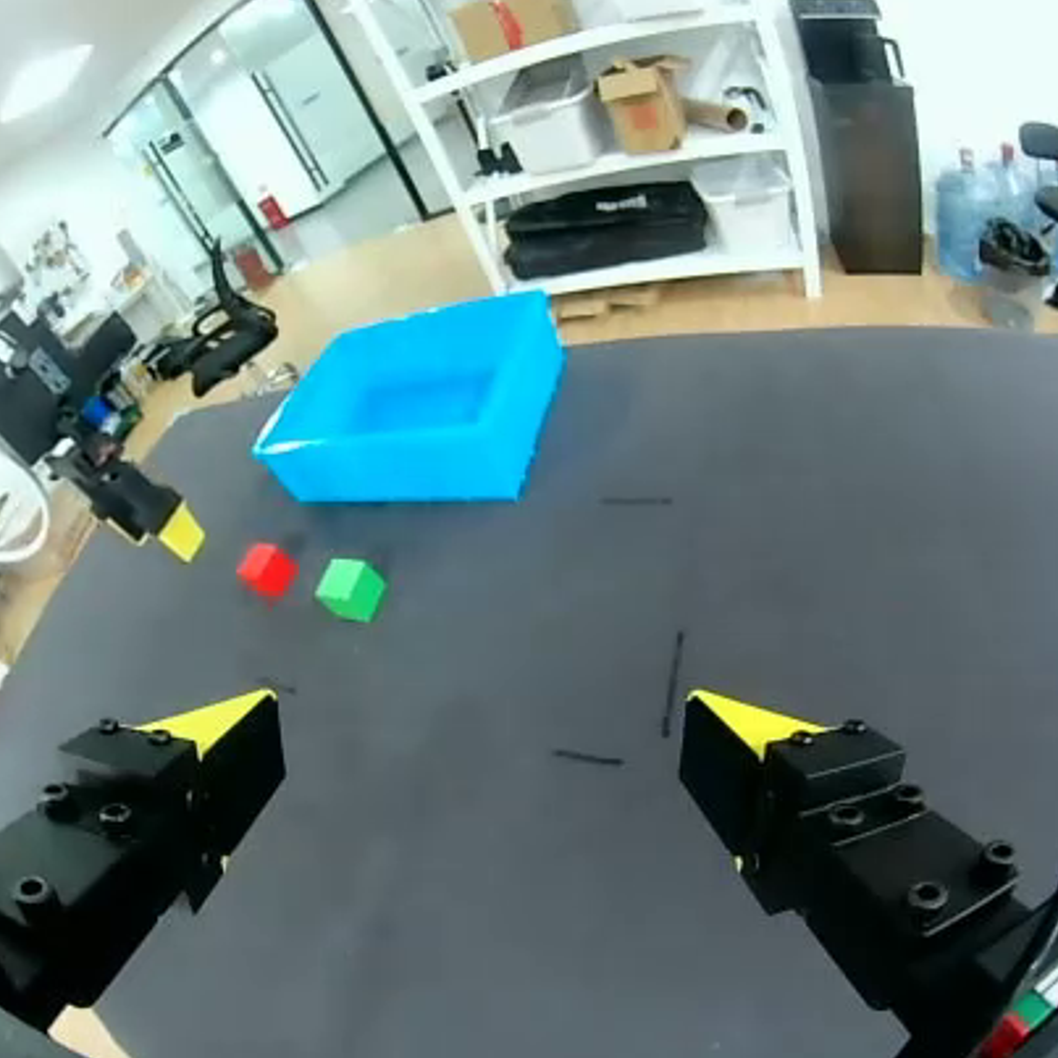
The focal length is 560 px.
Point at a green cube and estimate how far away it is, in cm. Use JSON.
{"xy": [350, 589], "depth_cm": 35.2}
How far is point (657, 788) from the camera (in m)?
0.23
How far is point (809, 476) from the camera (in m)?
0.30
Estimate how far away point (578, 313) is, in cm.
189.7
